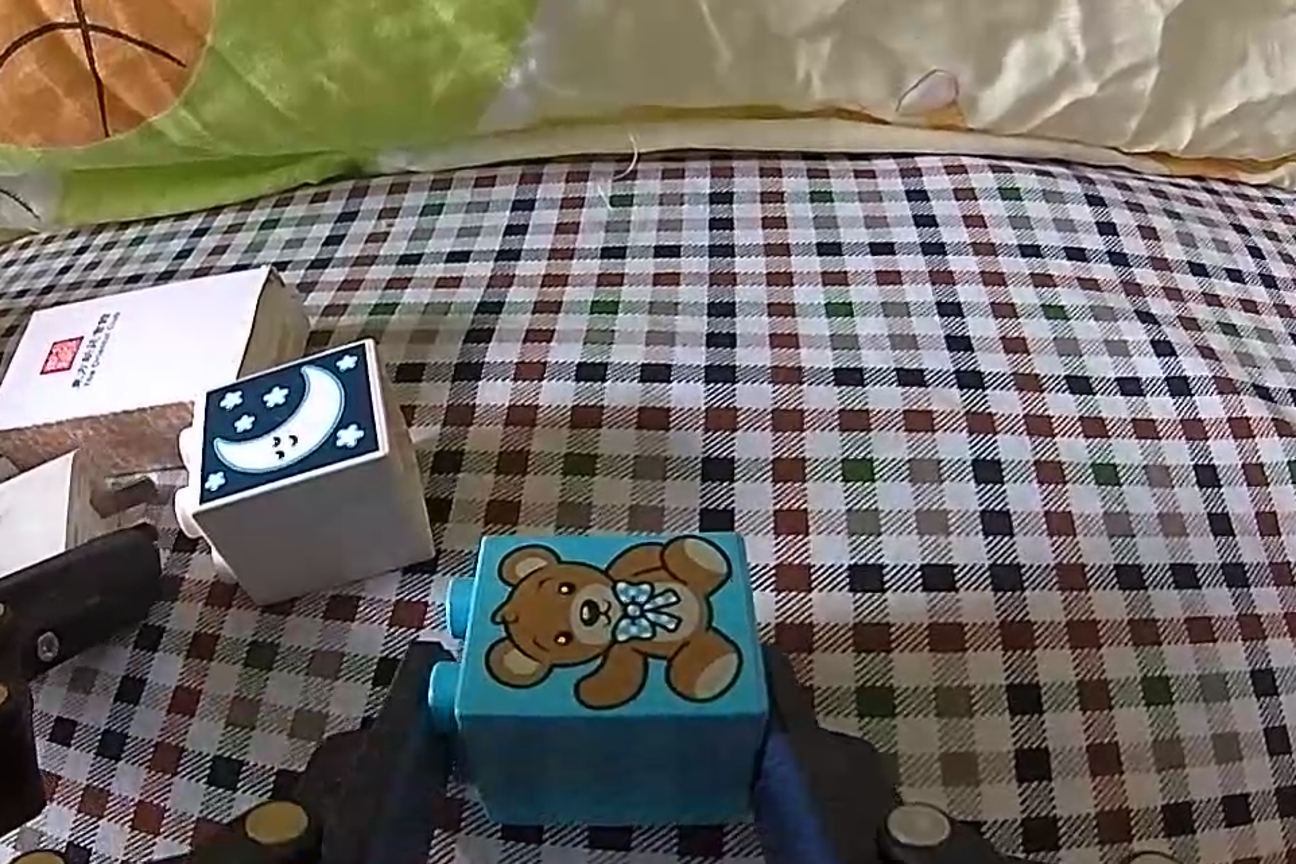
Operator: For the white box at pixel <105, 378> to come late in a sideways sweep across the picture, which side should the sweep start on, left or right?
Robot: Right.
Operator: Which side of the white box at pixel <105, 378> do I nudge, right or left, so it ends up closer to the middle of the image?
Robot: Left.
